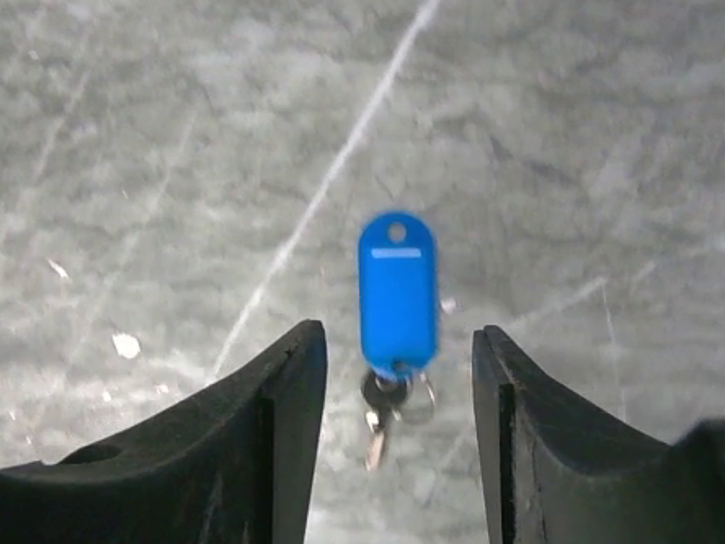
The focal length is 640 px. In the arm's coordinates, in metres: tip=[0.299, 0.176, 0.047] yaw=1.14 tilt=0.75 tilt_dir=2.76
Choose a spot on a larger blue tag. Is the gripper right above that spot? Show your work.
Larger blue tag: at (395, 247)
Going straight down, the gripper lands at: (418, 300)
Offset right in the image ≈ -0.007 m
Offset up in the image ≈ 0.015 m
Image right, in the arm's axes = (cos(yaw), sin(yaw)) = (cos(1.14), sin(1.14)) = (0.418, 0.909)
Image up, in the arm's axes = (-sin(yaw), cos(yaw)) = (-0.909, 0.418)
Move = offset right × image right + offset up × image up = -0.007 × (0.418, 0.909) + 0.015 × (-0.909, 0.418) = (-0.017, 0.000) m
Goal = tip + move = (0.299, 0.176) + (-0.017, 0.000) = (0.282, 0.176) m
Length of the move = √((-0.017)² + 0.000²) = 0.017 m
Lined up (within 0.02 m)? 0.017 < 0.02, so yes
